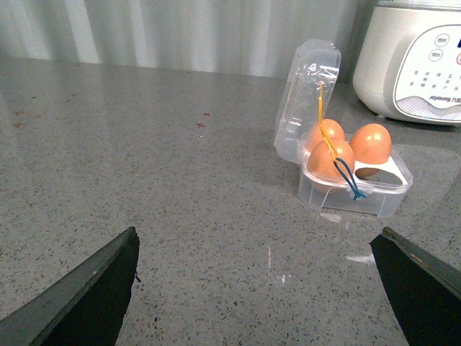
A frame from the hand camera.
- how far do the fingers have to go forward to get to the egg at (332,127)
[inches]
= 7.9
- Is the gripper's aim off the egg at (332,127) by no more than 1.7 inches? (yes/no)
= no
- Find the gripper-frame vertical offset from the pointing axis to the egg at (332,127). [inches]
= down by 1.3
